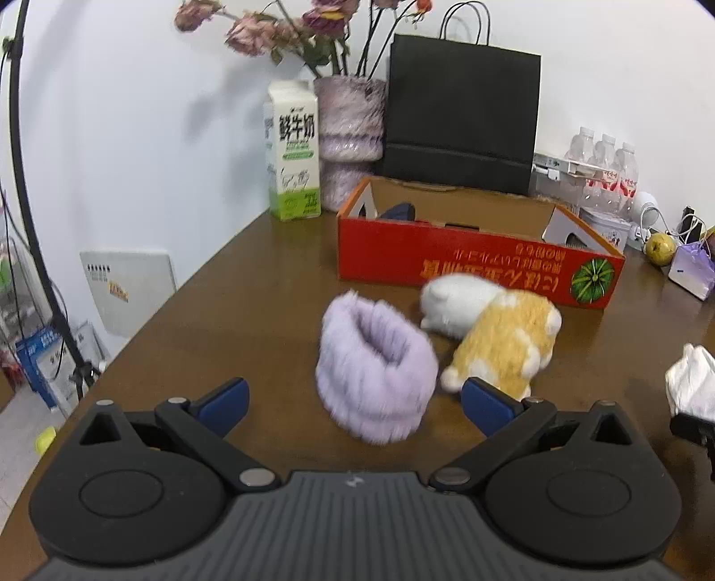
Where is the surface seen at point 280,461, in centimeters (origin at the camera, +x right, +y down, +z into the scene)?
(-4.3, 9.4, 17.2)

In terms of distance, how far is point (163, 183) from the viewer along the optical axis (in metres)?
0.69

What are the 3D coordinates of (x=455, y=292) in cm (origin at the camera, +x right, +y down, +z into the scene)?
(7.7, -0.4, 25.1)

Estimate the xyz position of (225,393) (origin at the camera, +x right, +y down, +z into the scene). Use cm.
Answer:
(-5.0, 3.6, 11.7)

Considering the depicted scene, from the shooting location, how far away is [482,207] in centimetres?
50.0

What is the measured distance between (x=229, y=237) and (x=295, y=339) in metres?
0.57

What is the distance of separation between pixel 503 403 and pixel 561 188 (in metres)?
0.55

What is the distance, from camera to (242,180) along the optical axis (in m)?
0.68

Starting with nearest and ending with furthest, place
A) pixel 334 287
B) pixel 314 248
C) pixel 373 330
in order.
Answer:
pixel 373 330
pixel 334 287
pixel 314 248

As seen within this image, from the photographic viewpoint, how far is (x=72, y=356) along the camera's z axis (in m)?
0.52

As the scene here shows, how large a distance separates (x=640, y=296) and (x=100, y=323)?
150.2cm

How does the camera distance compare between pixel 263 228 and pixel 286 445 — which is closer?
pixel 286 445

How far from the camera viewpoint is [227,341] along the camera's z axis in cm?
26.4

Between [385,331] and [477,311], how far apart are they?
0.270 feet

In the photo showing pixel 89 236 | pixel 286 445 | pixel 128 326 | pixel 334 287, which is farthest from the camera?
pixel 128 326

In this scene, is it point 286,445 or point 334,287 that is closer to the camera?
point 286,445

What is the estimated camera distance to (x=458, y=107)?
459 mm

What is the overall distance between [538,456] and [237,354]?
23.4 cm

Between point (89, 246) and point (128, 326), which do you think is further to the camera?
point (128, 326)

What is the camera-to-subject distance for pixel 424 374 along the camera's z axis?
167 millimetres

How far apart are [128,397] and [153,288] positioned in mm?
779

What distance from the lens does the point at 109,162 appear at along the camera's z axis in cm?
67.0

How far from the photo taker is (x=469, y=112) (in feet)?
1.50
